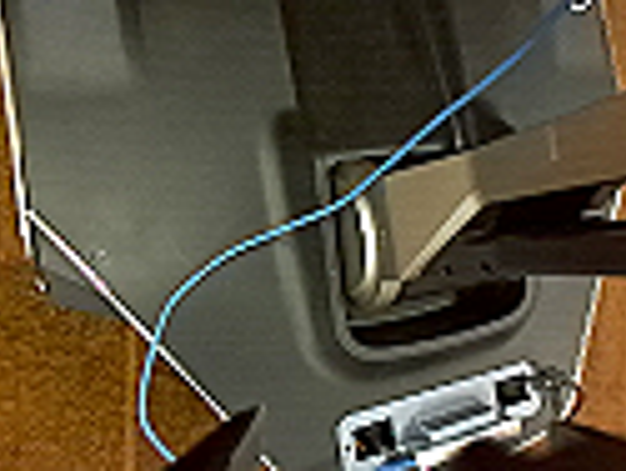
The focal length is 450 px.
<question>how far away is point 292,67 from the camera in this shot
Tell me briefly.</question>
<answer>Point 292,67 lies at roughly 0.448 m from the camera.</answer>
<question>How far back from the lens is point 388,57? Tell me briefly.</question>
<answer>Along the camera's viewing axis, point 388,57 is 0.482 m out.</answer>
<question>Point 222,383 is how far from the camera? Tell me briefly.</question>
<answer>The distance between the lens and point 222,383 is 0.368 m.</answer>
<question>Which is nearer in depth, point 558,408 or point 292,227? Answer in a sentence.</question>
<answer>In the comparison between point 558,408 and point 292,227, the closer to the camera is point 292,227.</answer>
<question>how far away is point 197,157 from the camera in this shot
Answer in a sentence.</question>
<answer>From the look of it, point 197,157 is 0.381 m from the camera.</answer>
